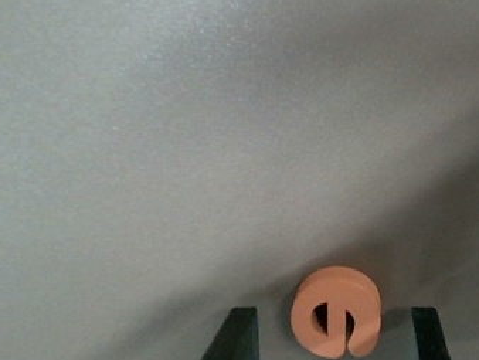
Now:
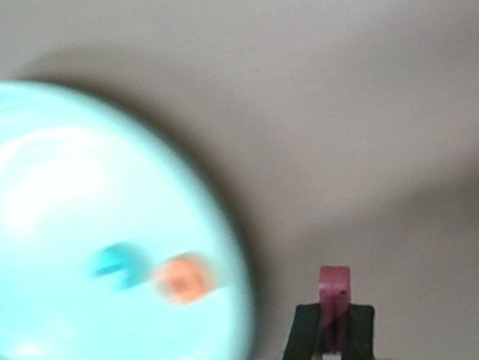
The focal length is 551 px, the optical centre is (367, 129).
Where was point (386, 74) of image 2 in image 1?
[87, 348]
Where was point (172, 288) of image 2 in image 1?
out of view
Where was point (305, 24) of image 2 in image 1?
out of view
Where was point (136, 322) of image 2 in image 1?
out of view
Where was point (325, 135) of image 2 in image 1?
out of view
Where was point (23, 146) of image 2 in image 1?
out of view
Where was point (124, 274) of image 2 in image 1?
out of view
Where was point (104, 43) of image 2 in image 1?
out of view
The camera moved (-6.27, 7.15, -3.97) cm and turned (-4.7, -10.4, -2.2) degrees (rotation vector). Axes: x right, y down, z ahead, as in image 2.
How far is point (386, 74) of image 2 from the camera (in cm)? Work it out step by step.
Same point in image 1: (87, 348)
Lens distortion: small
Without the rotation = (87, 348) rotated by (4.7, 10.4, 2.2) degrees = (203, 276)
Disparity in y = 276 - 74 = 202 px
Pixels from centre = 276 - 129 = 147 px
Depth = (focal length * move down - pixels from centre * move ahead) / disparity = (551 * 7.15 - 147 * (-3.97)) / 202 = (3939.65 - (-583.59)) / 202 = 4523.24 / 202 = 22.4 cm
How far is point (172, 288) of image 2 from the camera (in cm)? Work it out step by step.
Same point in image 1: out of view, so can't triangulate
Estimated depth: about 26.9 cm
